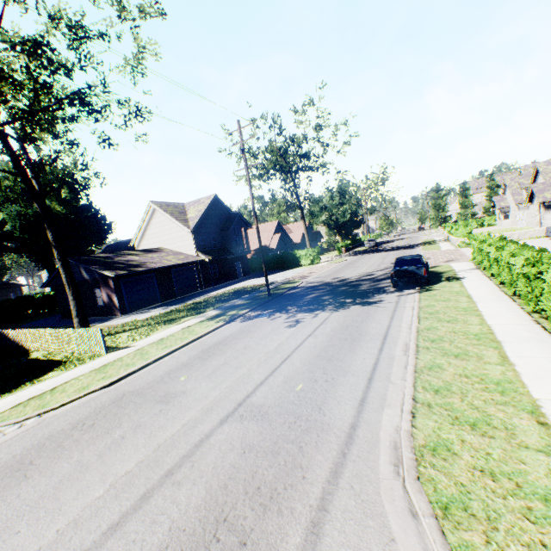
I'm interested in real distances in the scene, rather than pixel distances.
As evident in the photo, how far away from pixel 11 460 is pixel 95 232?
202ft

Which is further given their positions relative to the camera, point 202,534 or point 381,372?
point 381,372

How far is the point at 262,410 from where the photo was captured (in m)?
6.18

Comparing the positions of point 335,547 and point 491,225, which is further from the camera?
point 491,225

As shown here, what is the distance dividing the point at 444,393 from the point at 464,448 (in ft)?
4.88

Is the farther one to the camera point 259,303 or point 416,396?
point 259,303

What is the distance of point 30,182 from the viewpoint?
14.2 metres

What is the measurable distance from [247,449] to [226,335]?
7568 millimetres

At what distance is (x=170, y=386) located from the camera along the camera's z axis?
816cm

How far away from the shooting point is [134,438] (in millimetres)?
5945

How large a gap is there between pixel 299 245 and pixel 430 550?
172 feet

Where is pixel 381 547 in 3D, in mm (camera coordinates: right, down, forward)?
(1202, 3070, 3113)

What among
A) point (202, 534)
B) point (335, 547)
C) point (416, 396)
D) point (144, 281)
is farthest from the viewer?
point (144, 281)

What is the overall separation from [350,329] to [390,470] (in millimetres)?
6433

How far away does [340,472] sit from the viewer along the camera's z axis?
13.8 feet

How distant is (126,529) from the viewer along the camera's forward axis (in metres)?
3.88

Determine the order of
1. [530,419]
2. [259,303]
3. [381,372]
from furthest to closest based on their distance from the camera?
[259,303] → [381,372] → [530,419]

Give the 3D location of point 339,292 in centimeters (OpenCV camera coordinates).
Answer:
(402, 105, 1728)

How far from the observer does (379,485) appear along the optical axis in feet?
12.7

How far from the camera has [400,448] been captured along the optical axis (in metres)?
4.47

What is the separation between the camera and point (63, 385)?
9.53 m

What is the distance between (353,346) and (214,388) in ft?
14.4

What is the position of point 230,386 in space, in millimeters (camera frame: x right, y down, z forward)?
(-1231, 3037, 7504)
